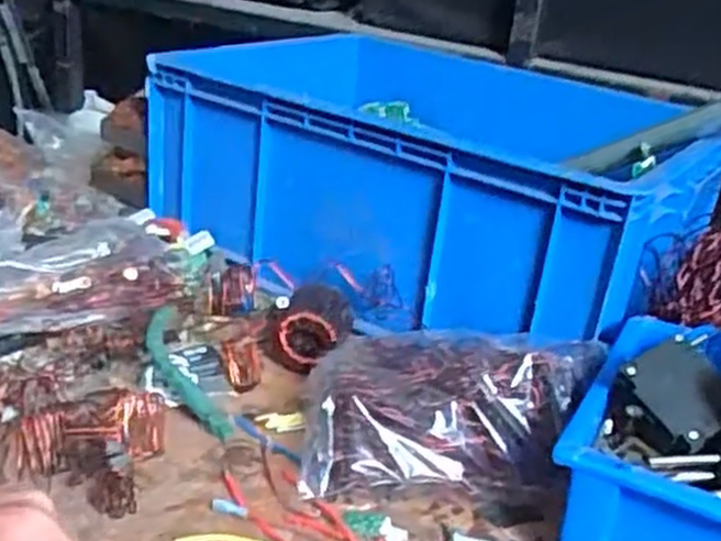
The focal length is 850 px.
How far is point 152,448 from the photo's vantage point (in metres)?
0.555

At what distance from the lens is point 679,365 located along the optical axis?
52.5 centimetres

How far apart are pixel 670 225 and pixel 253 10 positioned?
76.0 cm

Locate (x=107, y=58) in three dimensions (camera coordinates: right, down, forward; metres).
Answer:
(-0.408, -0.340, 1.374)

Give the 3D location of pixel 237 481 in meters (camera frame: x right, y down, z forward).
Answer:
(-0.079, 0.136, 0.547)

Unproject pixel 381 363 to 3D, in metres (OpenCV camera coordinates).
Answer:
(0.015, 0.066, 0.602)

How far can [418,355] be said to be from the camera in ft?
1.977

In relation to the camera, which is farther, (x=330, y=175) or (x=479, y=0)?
(x=479, y=0)

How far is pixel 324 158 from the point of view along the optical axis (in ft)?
2.374

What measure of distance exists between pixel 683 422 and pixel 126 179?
58.9 centimetres

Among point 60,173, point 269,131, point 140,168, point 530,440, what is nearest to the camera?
point 530,440

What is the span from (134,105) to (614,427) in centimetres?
56.7

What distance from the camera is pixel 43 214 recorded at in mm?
872

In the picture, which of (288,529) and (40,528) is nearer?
(40,528)

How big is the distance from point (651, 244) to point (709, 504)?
27.9 cm

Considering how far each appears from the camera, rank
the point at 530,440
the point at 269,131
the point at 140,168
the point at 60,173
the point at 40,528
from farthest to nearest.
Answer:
the point at 60,173
the point at 140,168
the point at 269,131
the point at 530,440
the point at 40,528

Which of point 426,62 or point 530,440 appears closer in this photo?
point 530,440

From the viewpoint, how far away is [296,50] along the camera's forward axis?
95.0 centimetres

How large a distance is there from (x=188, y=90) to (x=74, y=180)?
0.799ft

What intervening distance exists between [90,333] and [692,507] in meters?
0.440

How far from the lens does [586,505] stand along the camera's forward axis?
47.9cm

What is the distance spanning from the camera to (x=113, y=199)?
882mm

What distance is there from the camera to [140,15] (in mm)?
1283
